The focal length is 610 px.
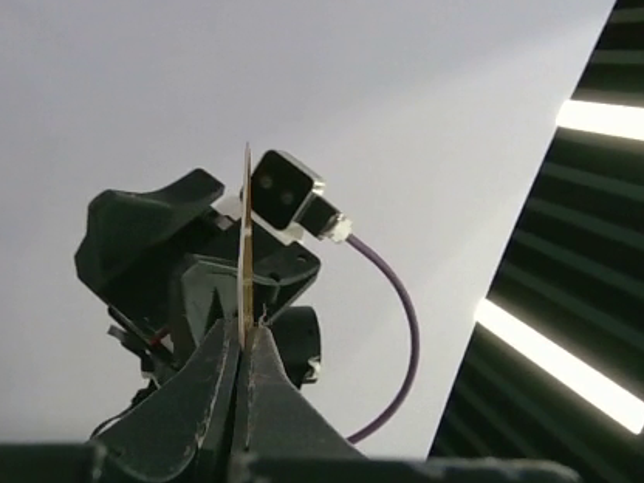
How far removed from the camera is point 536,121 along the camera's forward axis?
35.66 inches

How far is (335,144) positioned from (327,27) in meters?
0.14

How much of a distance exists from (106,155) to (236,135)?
0.16 metres

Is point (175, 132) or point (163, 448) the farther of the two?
point (175, 132)

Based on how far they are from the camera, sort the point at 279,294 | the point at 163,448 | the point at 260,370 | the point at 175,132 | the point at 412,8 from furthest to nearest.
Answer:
1. the point at 412,8
2. the point at 175,132
3. the point at 279,294
4. the point at 260,370
5. the point at 163,448

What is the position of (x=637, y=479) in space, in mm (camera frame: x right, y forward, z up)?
(1049, 2092, -795)

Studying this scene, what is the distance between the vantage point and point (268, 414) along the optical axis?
0.09 m

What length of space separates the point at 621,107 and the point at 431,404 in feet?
6.09

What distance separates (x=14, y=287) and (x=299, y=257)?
0.52 metres

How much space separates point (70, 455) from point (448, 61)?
851 millimetres

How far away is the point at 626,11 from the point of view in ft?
8.13

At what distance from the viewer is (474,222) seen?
36.34 inches

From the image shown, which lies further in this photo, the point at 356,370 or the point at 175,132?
the point at 356,370

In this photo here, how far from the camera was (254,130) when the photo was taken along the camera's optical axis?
29.93 inches

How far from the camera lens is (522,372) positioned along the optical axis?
2.65 meters

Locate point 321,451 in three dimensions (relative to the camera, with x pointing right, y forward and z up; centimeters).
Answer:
(0.0, 7.4, -2.6)

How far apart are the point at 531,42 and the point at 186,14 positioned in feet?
1.54

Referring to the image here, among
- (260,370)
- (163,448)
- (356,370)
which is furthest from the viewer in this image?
(356,370)

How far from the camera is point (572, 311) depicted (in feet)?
8.10

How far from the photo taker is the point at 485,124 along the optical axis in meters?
0.88

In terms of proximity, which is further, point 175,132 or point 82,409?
point 82,409

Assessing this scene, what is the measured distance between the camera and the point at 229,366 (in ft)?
0.36

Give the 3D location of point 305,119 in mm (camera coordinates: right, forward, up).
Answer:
(-22, 780, 153)
